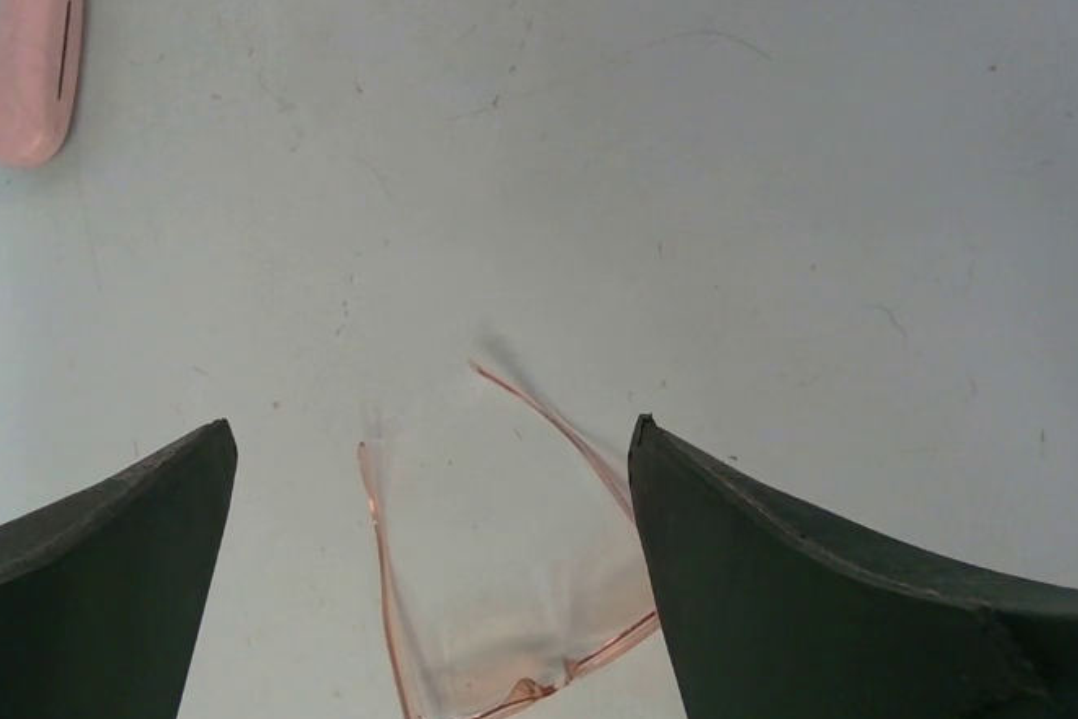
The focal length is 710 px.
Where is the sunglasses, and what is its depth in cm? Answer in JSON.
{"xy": [504, 591], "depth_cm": 35.1}
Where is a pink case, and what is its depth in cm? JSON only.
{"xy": [35, 69], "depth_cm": 47.5}
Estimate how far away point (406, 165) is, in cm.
40.5
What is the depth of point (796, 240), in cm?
32.9
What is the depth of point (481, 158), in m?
0.39
